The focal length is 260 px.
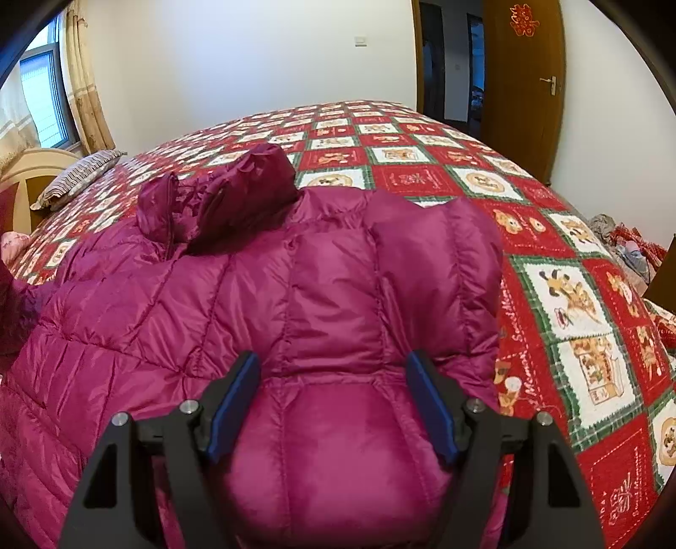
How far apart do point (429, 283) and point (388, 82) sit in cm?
209.2

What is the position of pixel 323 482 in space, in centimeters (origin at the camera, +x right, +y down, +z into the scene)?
(-0.2, 6.6, 7.0)

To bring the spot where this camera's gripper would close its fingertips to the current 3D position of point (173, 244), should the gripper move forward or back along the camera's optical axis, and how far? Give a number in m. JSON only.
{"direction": "forward", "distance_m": 0.063}

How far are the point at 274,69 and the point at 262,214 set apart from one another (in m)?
1.931

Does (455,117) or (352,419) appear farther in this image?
(455,117)

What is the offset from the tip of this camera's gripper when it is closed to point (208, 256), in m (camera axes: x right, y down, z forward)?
(-0.084, -0.058, 0.034)

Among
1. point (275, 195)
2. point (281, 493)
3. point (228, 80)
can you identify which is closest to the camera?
point (281, 493)

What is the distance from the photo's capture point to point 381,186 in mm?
254

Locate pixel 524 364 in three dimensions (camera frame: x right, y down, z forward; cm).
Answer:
(10.2, 4.0, 10.4)

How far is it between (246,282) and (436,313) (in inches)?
3.93

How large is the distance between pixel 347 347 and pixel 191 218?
0.580ft

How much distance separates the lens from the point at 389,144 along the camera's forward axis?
0.363 m

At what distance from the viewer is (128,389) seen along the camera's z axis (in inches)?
3.78

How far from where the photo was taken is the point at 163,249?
187 mm

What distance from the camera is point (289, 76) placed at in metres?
1.390

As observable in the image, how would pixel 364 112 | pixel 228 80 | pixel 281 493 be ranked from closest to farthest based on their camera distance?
pixel 281 493
pixel 364 112
pixel 228 80

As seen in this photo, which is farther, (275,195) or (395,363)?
(275,195)

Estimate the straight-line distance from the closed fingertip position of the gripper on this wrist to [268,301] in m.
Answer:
0.044

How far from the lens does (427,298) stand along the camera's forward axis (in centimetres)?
11.1

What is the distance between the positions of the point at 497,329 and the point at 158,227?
25.7 centimetres

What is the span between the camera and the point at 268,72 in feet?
4.394

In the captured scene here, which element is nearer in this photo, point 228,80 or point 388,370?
point 388,370

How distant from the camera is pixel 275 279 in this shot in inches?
5.40

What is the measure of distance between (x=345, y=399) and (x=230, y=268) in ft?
0.335

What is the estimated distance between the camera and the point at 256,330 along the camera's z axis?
0.397 ft

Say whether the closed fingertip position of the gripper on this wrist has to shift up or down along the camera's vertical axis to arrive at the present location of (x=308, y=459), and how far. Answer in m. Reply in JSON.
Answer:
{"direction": "down", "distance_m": 0.023}

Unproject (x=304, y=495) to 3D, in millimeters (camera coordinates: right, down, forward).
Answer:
(-8, 70, 66)
